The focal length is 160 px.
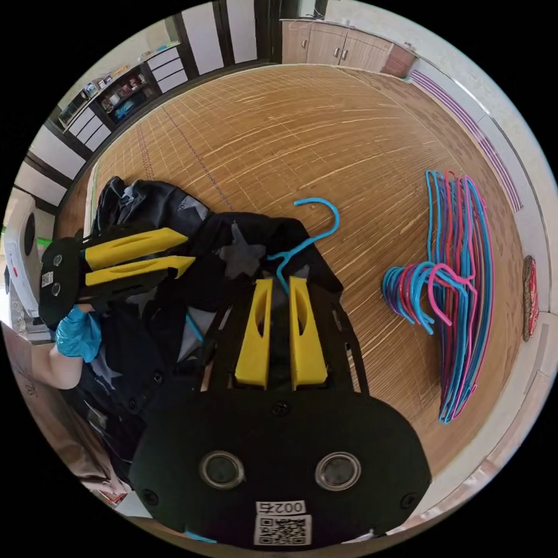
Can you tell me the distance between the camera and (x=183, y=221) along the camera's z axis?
1.019ft

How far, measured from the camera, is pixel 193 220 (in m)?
0.31

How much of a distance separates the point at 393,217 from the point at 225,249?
40.8cm

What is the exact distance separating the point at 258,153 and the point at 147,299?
43.4 cm

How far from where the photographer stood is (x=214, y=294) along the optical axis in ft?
0.98

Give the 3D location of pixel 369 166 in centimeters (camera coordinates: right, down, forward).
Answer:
(24.7, -32.6, 35.0)

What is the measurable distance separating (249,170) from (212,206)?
0.13 m

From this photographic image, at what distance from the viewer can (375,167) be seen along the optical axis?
351 millimetres

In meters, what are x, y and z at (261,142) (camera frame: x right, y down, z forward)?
(-0.054, -0.377, 0.344)

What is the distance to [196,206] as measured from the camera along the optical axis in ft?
1.02

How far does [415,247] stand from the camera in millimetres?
336

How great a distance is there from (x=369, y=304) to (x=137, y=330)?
20.10 inches

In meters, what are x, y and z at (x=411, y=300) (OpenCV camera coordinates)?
(0.199, 0.027, 0.204)

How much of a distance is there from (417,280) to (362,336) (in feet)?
0.56

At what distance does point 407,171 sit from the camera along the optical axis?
0.36 m

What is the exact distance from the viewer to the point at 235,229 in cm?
30.2

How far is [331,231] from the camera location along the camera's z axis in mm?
318

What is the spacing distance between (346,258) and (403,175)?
369 mm
